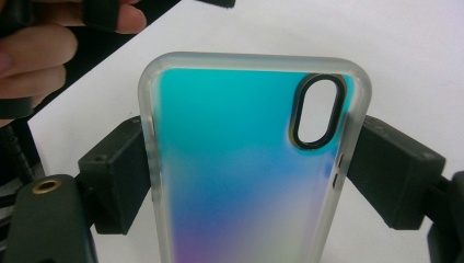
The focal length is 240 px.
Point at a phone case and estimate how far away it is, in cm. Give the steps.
Location: (246, 182)
Opposite edges: (149, 157), (350, 157)
Size in the image = 350 - 149 = 201 px
Real size ~ 7.4 cm
Distance from the camera = focal length * real size / size in the image = 240 * 7.4 / 201 = 8.8 cm
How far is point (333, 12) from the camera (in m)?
0.29
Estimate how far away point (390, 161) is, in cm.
7.3
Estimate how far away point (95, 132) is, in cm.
31.5
